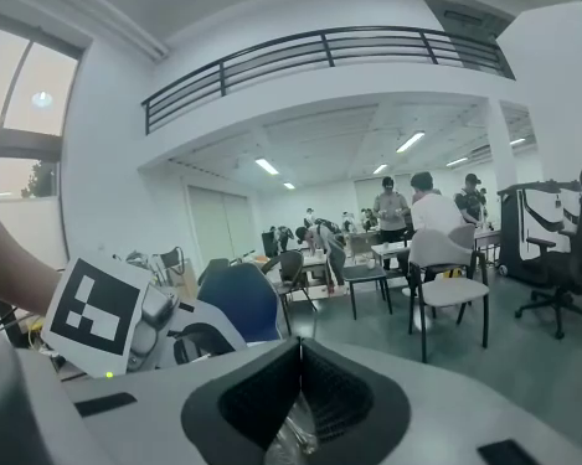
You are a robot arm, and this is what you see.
**Question:** I'd like to know which is nearer the camera: the spot at (328, 215) or the spot at (159, 192).
[A] the spot at (328, 215)
[B] the spot at (159, 192)
**Answer:** B

**Question:** In this image, which is closer: the spot at (293, 196) or the spot at (206, 280)?
[A] the spot at (206, 280)
[B] the spot at (293, 196)
**Answer:** A

**Question:** How far away does the spot at (175, 166) sit from the point where this was shot?
[A] 27.0 feet
[B] 12.7 feet
[C] 5.9 feet
[D] 57.7 feet
**Answer:** B

**Question:** The spot at (127, 244) to the spot at (293, 196), how far?
[A] 18.6 feet
[B] 3.9 feet
[C] 40.7 feet
[D] 8.5 feet
**Answer:** A

**Question:** Measure how far the spot at (159, 192) and the spot at (206, 280) are from each other.
[A] 4.2 feet
[B] 10.9 feet
[C] 2.6 feet
[D] 6.8 feet
**Answer:** B

**Question:** Let me know the depth of the spot at (127, 244).
[A] 8.5 feet
[B] 24.8 feet
[C] 42.5 feet
[D] 14.5 feet
**Answer:** A

